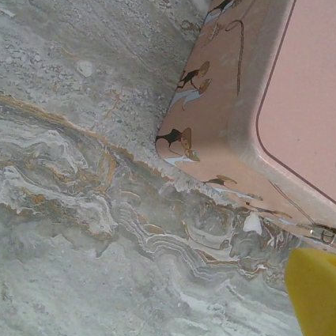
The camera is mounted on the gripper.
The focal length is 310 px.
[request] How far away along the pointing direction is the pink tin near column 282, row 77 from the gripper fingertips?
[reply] 8.1cm.
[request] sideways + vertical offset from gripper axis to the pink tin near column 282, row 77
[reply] Right by 7.4cm, then up by 3.7cm.
